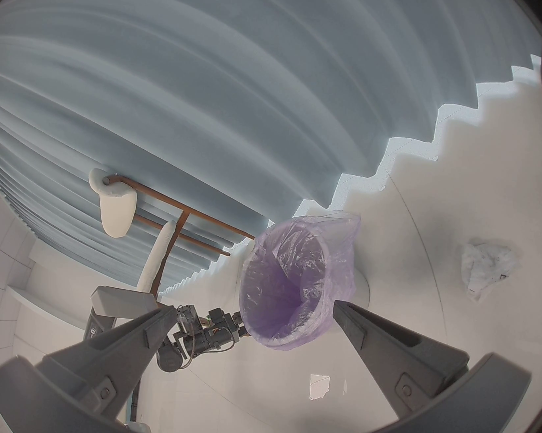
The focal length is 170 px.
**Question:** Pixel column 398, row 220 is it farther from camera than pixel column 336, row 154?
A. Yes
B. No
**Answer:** B

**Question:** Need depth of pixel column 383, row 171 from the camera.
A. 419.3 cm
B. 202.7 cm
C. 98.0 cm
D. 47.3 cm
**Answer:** D

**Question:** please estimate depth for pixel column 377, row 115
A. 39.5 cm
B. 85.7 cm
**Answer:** A

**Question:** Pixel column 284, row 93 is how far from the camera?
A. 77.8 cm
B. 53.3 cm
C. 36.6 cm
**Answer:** C

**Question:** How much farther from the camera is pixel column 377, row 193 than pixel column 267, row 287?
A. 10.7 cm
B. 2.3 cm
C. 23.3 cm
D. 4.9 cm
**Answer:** A

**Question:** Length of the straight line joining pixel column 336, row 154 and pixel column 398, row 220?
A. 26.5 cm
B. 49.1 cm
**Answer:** A

